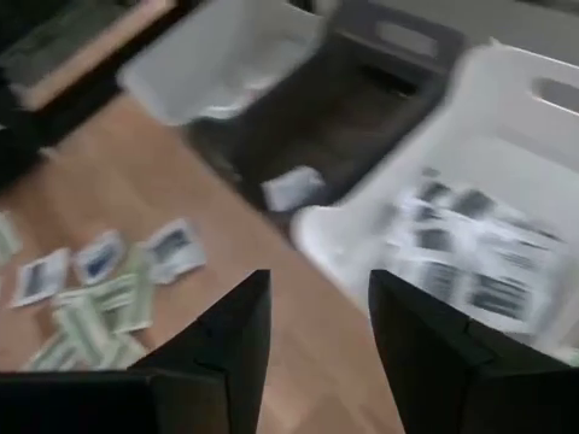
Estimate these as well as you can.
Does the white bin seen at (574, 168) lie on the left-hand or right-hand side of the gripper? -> Confirmed: right.
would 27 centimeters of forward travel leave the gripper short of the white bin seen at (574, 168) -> no
